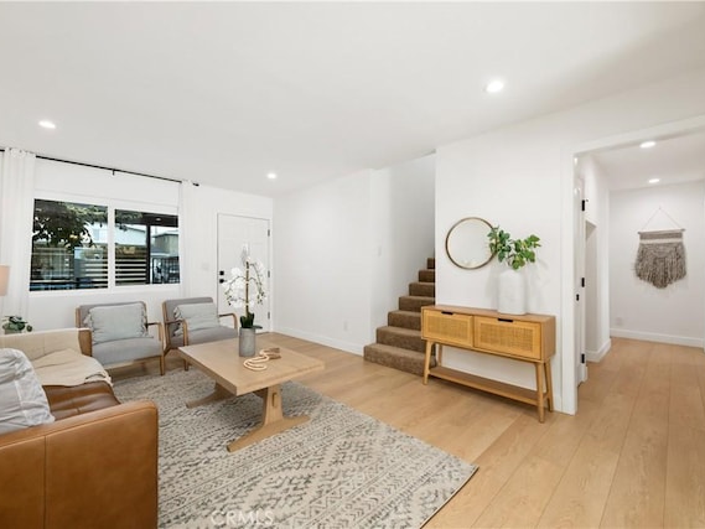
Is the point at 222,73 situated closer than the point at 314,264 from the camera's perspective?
Yes

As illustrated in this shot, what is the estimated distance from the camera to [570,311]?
265cm

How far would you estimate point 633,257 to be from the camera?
5181mm

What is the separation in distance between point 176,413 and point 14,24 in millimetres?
2636

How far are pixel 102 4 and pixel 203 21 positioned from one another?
46cm

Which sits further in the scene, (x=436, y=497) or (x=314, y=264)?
(x=314, y=264)

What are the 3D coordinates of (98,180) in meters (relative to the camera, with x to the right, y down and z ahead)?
(-3.25, -1.07, 3.94)

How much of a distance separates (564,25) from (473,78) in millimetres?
553

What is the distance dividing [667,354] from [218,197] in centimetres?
666

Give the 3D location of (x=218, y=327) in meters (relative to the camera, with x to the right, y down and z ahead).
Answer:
(-1.68, 0.79, 3.91)

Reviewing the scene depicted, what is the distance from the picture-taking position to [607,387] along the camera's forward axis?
3161mm

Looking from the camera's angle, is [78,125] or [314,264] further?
[314,264]

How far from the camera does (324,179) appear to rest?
4687 mm

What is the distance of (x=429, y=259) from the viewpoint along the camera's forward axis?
5.25m

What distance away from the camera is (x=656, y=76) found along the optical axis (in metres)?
2.22

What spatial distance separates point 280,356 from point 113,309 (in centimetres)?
225

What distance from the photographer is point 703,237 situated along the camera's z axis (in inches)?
183

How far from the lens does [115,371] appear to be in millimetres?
3499

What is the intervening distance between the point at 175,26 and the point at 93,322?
3066 millimetres

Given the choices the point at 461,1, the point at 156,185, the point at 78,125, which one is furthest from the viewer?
the point at 156,185

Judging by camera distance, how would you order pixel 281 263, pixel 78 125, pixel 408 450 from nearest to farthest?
pixel 408 450, pixel 78 125, pixel 281 263

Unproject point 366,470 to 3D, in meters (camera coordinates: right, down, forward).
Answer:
(0.07, 1.20, 1.85)

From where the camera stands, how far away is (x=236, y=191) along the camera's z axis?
525 cm
